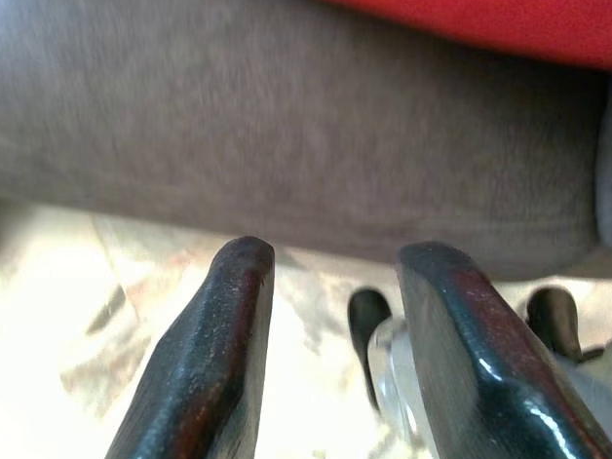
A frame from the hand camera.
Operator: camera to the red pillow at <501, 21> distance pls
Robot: 16.2 cm
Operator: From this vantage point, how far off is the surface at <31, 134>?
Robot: 29.7 cm
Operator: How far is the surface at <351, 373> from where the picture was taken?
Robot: 62.7 cm
